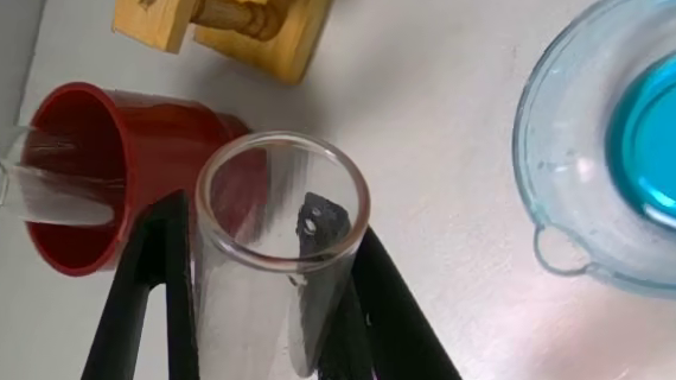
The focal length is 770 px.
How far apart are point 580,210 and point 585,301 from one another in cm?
3.4

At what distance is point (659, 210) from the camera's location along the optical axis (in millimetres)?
267

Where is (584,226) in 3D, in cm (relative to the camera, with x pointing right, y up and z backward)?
(7.7, -1.2, -26.6)

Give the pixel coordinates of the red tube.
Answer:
[262, 348]

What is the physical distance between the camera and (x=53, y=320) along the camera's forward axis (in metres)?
0.469

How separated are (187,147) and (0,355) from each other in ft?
0.966

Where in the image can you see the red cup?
(114,170)

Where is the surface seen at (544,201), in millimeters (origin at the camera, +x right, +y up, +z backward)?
(63, -4, -257)

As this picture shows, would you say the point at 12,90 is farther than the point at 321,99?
Yes

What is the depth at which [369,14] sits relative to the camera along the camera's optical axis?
0.335 meters

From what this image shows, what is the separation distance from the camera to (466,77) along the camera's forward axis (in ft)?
1.014

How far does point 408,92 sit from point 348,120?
3.0cm

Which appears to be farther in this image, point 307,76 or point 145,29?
point 307,76

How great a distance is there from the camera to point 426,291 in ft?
1.040

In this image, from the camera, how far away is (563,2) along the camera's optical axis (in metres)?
0.290

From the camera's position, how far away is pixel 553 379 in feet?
0.944

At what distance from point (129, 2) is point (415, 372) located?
0.234 m

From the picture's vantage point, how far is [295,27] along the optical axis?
1.115ft

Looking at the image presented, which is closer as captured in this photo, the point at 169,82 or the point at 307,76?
the point at 307,76
